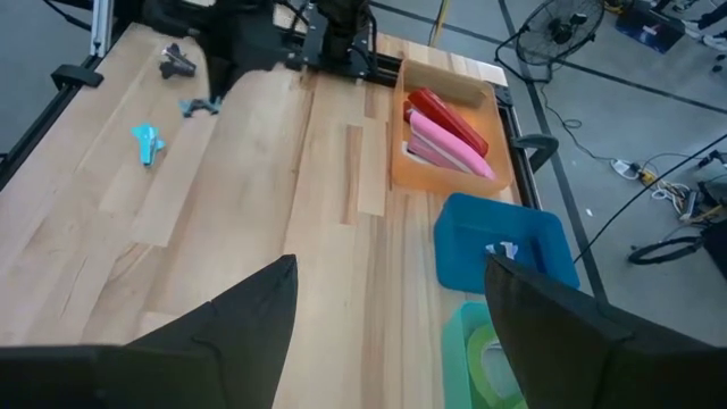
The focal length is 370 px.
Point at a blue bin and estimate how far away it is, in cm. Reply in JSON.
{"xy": [478, 222], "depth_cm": 56.9}
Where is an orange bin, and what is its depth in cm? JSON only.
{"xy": [466, 92], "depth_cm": 72.1}
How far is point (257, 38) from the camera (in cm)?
39.2
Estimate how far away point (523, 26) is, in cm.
255.8
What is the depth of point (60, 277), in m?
0.395
